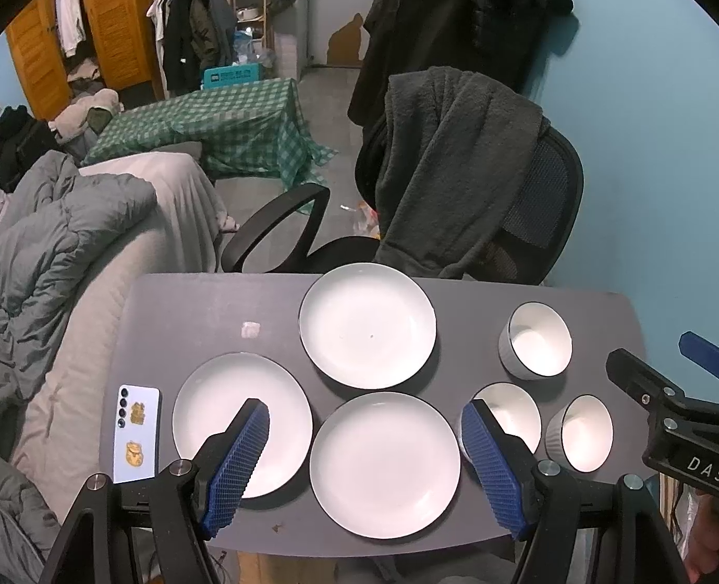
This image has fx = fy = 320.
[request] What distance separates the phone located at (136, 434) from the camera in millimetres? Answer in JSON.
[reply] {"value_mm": 324}
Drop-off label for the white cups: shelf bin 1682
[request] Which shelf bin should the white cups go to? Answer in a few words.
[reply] Shelf bin 1682
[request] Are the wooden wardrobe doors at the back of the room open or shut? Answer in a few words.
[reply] They are open
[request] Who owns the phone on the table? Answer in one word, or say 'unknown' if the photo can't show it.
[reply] Unknown
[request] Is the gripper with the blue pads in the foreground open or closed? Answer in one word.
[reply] Open
